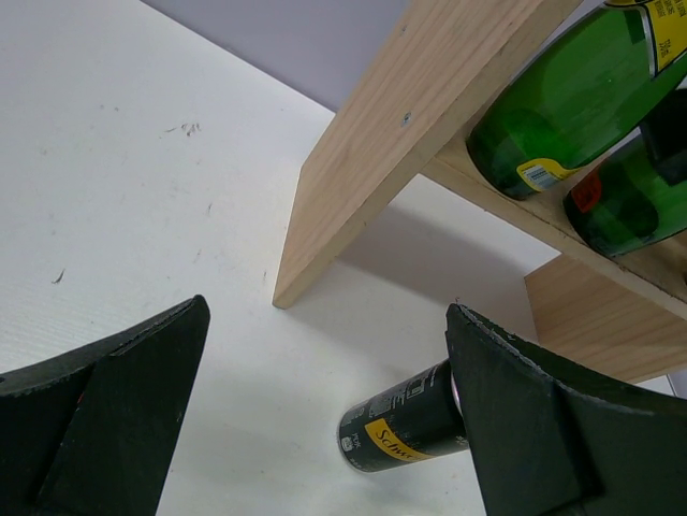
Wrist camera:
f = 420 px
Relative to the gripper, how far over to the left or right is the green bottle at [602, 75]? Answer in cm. 13.4cm right to line up with the green bottle at [602, 75].
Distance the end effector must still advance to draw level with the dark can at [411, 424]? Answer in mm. Roughly 13mm.
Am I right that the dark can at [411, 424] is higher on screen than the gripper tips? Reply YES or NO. NO.
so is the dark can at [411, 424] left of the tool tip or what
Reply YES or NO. NO
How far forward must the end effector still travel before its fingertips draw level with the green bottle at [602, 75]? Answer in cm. Still 12.3cm.
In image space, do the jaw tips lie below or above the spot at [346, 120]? In the shot, the jaw tips are below the spot at [346, 120].
